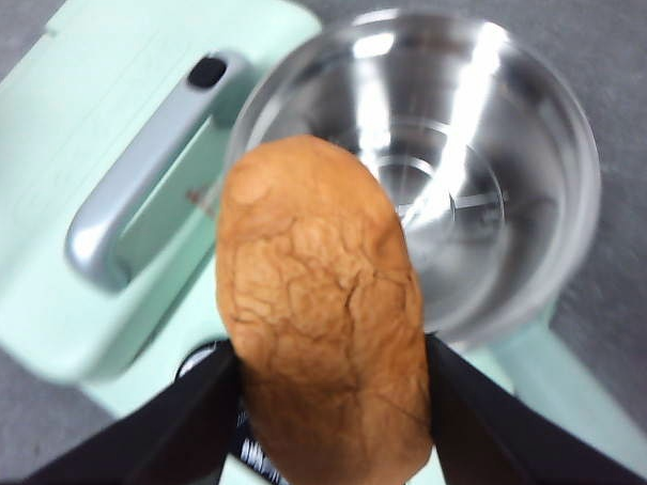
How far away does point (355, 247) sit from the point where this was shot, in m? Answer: I'd say 0.106 m.
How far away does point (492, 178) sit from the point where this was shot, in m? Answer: I'd say 0.242 m.
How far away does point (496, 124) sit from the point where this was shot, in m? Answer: I'd say 0.231 m.
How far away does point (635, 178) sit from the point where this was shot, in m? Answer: I'd say 0.331 m.
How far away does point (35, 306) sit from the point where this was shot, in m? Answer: I'd say 0.255 m.
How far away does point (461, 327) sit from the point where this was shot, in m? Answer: I'd say 0.188 m.
